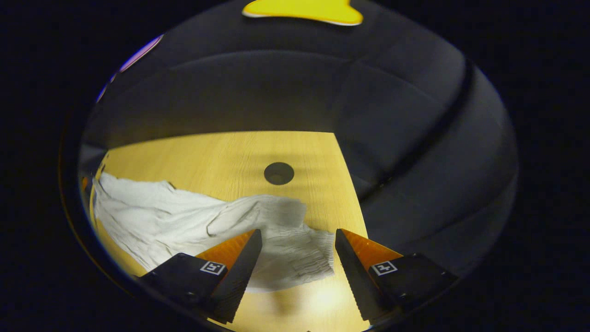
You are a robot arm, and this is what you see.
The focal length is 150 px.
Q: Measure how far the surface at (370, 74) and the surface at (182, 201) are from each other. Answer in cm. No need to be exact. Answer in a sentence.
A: Measured in 3D, the distance from the surface at (370, 74) to the surface at (182, 201) is 39 centimetres.
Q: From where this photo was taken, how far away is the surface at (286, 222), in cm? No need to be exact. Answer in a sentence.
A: The distance between the camera and the surface at (286, 222) comes out to 17 centimetres.
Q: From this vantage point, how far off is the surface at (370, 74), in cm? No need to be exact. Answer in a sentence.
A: From the look of it, the surface at (370, 74) is 18 centimetres from the camera.
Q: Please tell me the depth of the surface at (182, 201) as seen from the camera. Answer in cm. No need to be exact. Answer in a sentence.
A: In this image, the depth of the surface at (182, 201) is roughly 17 centimetres.
